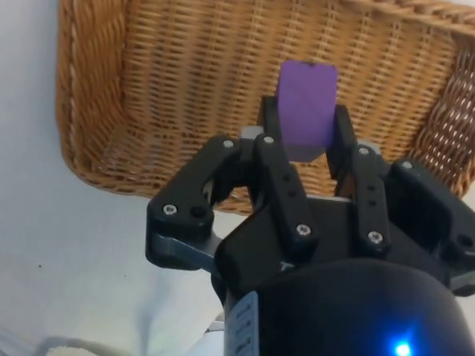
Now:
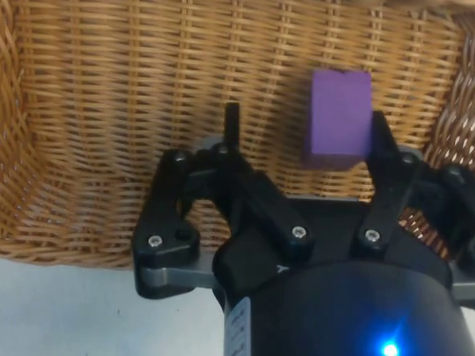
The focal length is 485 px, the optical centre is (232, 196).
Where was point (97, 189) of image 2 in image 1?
[164, 140]
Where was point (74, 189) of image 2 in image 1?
[146, 139]
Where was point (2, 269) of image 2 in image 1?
[71, 199]
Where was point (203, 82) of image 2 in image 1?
[260, 65]
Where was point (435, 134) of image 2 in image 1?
[429, 119]
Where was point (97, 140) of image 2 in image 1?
[170, 102]
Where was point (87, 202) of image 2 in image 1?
[157, 150]
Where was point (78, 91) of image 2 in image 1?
[164, 64]
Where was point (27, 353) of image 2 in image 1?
[76, 271]
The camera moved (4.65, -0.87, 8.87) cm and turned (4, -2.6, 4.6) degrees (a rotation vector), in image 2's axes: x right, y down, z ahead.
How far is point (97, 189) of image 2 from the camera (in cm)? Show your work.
Match in image 1: (164, 140)
Lens distortion: small
With the camera's turn undone = (164, 140) rotated by (-4, 2.6, -4.6) degrees = (184, 179)
Shift in x = 184 - 97 = 87 px
Pixels from centre = 184 - 232 = -48 px
Depth = (focal length × move right - pixels from centre × move ahead) / shift = (485 × 4.65 - (-48) × 8.87) / 87 = (2255.25 - (-425.76)) / 87 = 2681.01 / 87 = 30.8 cm
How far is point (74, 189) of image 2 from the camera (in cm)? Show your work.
Match in image 1: (146, 139)
Lens distortion: small
With the camera's turn undone = (146, 139) rotated by (-4, 2.6, -4.6) degrees = (166, 179)
Shift in x = 166 - 74 = 92 px
Pixels from centre = 166 - 232 = -66 px
Depth = (focal length × move right - pixels from centre × move ahead) / shift = (485 × 4.65 - (-66) × 8.87) / 92 = (2255.25 - (-585.42)) / 92 = 2840.67 / 92 = 30.9 cm
